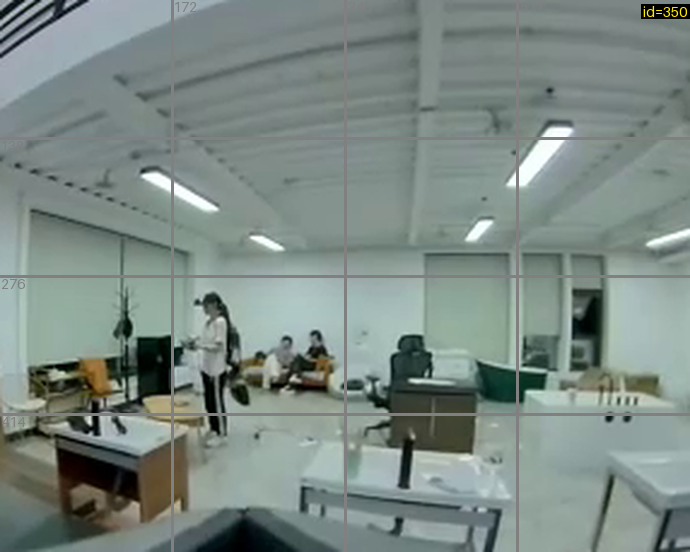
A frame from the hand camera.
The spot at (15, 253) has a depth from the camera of nine feet.
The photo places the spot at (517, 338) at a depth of seventeen feet.
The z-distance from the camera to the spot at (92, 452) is four feet.
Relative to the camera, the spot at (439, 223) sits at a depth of seventeen feet.
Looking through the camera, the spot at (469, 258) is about eighteen feet away.
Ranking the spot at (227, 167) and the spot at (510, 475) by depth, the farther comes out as the spot at (227, 167).
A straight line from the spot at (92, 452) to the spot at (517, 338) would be seventeen feet long.
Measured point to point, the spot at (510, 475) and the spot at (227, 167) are thirteen feet apart.
